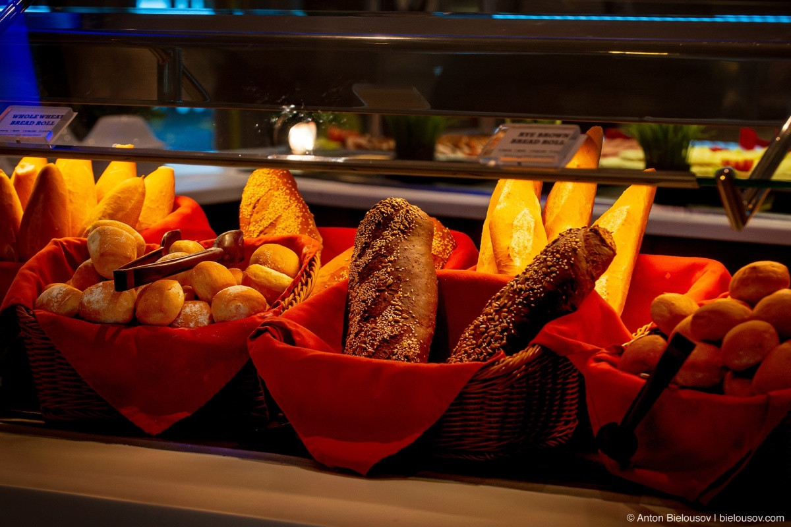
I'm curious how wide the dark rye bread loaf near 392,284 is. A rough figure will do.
0.1 m.
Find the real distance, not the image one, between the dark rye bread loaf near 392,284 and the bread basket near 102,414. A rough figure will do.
0.4 m.
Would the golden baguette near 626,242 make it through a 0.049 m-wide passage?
No.
